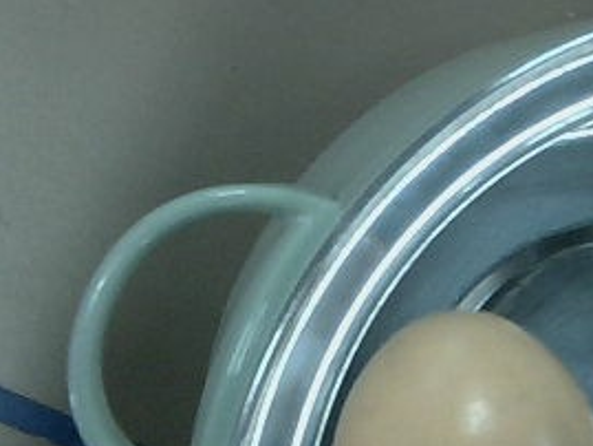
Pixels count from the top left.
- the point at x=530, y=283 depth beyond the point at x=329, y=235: 9.6 cm.
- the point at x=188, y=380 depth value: 33.6 cm.
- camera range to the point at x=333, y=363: 20.8 cm.
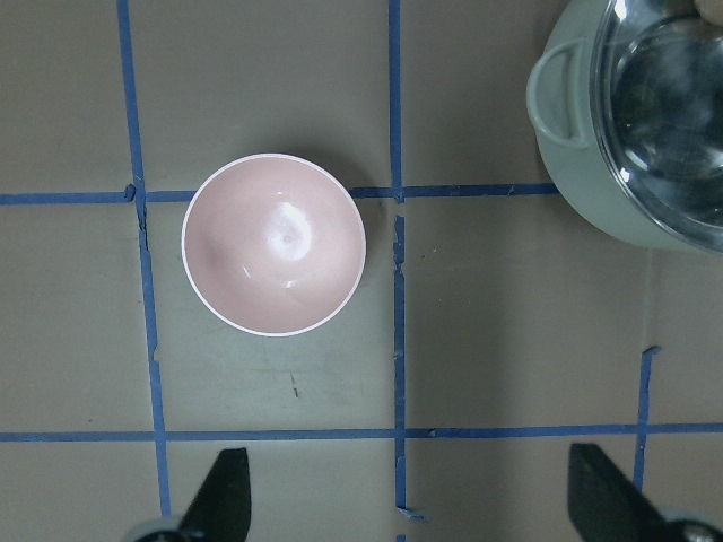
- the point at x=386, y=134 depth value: 47.6 cm.
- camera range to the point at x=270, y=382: 51.6 cm.
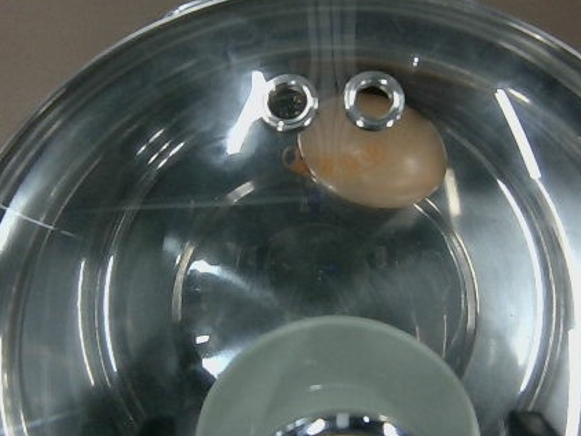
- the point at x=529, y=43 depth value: 18.1 cm.
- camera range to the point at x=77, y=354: 24.4 cm.
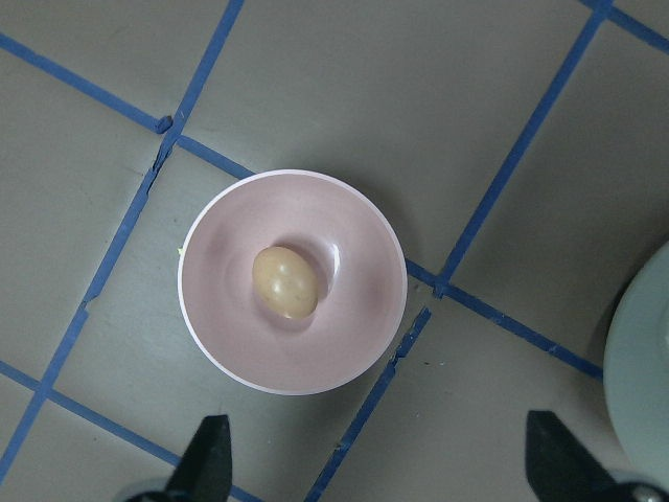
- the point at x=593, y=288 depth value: 38.4 cm.
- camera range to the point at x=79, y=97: 37.0 cm.
